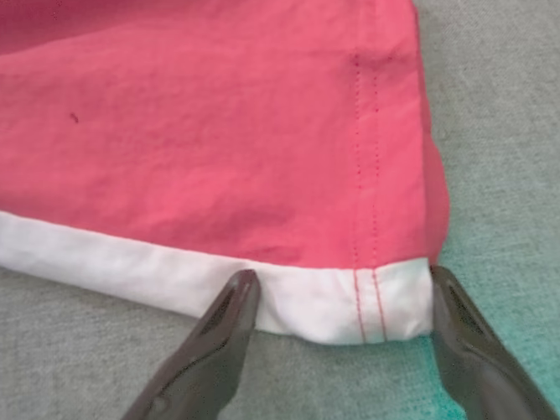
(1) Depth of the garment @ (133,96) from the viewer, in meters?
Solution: 0.125 m
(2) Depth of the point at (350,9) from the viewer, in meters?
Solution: 0.132 m
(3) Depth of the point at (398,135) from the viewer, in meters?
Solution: 0.112 m
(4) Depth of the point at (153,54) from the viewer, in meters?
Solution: 0.131 m
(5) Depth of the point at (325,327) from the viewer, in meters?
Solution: 0.096 m
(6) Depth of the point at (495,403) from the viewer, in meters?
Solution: 0.063 m
